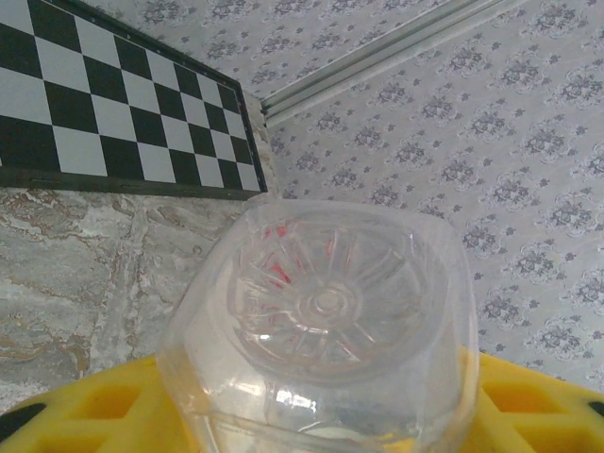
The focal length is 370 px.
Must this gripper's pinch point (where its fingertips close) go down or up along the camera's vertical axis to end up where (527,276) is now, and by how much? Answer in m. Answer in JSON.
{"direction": "down", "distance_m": 0.040}

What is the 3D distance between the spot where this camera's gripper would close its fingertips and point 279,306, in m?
0.022

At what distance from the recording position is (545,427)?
0.185 feet

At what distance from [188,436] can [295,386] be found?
0.076ft

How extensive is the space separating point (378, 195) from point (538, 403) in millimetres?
624

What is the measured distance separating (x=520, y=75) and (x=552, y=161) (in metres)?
0.143

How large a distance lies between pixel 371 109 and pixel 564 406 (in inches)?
26.52

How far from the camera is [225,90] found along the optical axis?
533 mm

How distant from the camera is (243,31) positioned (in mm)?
545

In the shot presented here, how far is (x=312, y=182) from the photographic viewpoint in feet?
2.421

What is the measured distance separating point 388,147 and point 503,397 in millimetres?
634

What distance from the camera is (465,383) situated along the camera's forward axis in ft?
0.225

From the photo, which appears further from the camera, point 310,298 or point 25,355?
point 25,355

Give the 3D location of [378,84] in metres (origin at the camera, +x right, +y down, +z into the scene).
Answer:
(0.132, -0.261, 0.676)

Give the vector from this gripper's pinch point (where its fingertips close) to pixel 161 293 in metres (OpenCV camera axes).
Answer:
(-0.154, 0.036, 0.297)

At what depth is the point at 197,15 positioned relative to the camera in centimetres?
49.2

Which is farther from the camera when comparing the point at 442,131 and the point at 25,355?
the point at 442,131

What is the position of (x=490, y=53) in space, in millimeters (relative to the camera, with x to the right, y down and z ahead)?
(296, -280, 590)

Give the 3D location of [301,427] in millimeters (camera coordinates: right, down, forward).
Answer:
(-1, 34, 62)

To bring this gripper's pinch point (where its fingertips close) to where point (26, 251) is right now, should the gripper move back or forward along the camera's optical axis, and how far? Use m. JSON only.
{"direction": "forward", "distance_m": 0.198}

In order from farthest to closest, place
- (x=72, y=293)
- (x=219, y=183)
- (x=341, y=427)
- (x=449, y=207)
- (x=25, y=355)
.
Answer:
(x=449, y=207) > (x=219, y=183) > (x=72, y=293) > (x=25, y=355) > (x=341, y=427)

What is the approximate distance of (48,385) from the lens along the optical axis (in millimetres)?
278

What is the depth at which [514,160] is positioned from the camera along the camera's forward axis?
57.4 centimetres

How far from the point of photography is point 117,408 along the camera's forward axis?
6.9 centimetres

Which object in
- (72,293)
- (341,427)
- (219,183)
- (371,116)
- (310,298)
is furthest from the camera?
(371,116)

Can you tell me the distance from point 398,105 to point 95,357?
0.588 m

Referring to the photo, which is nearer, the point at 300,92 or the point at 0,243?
the point at 0,243
